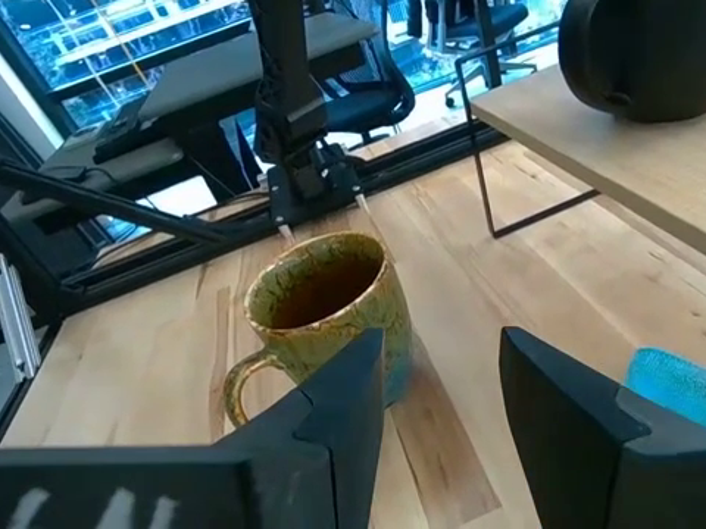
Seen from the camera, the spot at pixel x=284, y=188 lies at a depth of 69.4 cm.
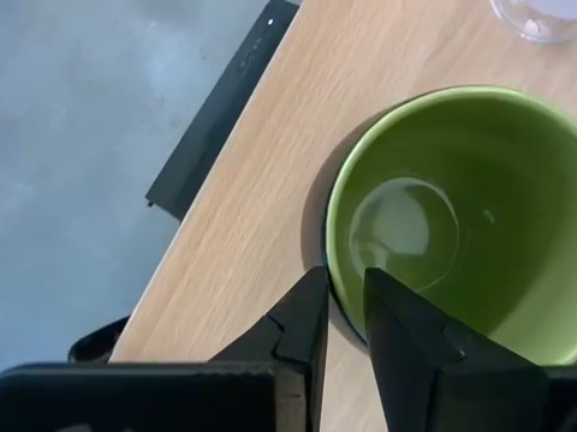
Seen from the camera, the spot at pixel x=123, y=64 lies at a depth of 117.0 cm.
